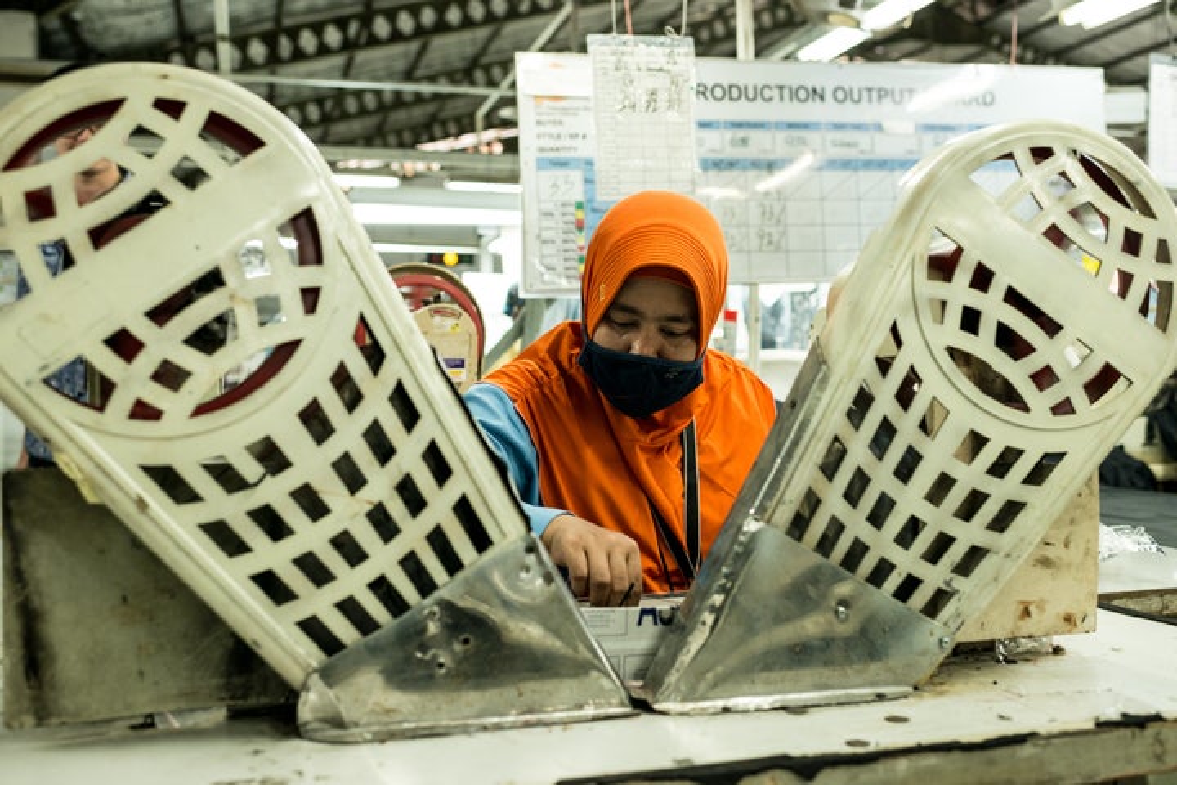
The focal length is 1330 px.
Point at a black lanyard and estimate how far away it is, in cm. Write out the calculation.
Location: (690, 512)
Edge pixels: (687, 583), (692, 421)
Apparent size = sqrt((692 - 687)**2 + (583 - 421)**2) = 162 px
Actual size ~ 24.4 cm
Distance from the camera = focal length * actual size / apparent size = 1330 * 24.4 / 162 = 200.3 cm
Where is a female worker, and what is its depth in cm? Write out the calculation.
Location: (633, 408)
Edge pixels: (604, 604), (662, 192)
Apparent size = sqrt((662 - 604)**2 + (604 - 192)**2) = 416 px
Actual size ~ 63.1 cm
Distance from the camera = focal length * actual size / apparent size = 1330 * 63.1 / 416 = 201.7 cm
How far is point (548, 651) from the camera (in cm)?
142.2
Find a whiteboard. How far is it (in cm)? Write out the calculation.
Location: (770, 151)
Edge pixels: (525, 190), (1099, 102)
Apparent size = sqrt((1099 - 525)**2 + (190 - 102)**2) = 581 px
Actual size ~ 154.9 cm
Distance from the camera = focal length * actual size / apparent size = 1330 * 154.9 / 581 = 354.6 cm
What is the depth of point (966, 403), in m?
1.444
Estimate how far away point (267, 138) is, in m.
1.328
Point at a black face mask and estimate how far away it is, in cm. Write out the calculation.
Location: (639, 378)
Edge pixels: (581, 367), (702, 383)
Apparent size = sqrt((702 - 581)**2 + (383 - 367)**2) = 122 px
Actual size ~ 17.9 cm
Distance from the camera = focal length * actual size / apparent size = 1330 * 17.9 / 122 = 195.1 cm
